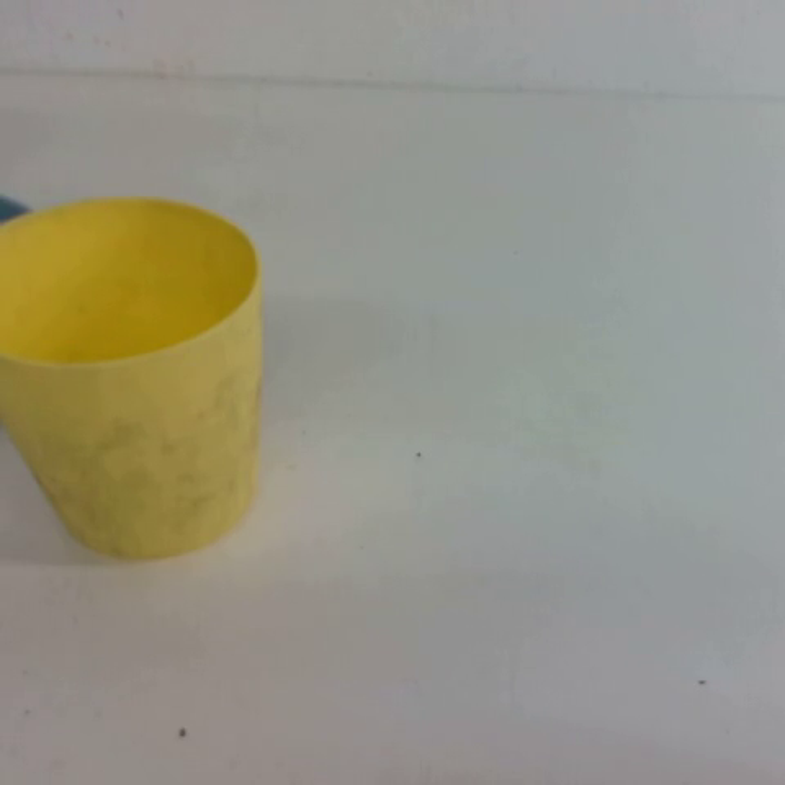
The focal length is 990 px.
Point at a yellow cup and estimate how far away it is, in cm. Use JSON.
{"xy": [133, 373], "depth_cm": 23.6}
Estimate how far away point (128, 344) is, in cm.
30.7
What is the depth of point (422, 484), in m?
0.329
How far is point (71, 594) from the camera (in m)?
0.286
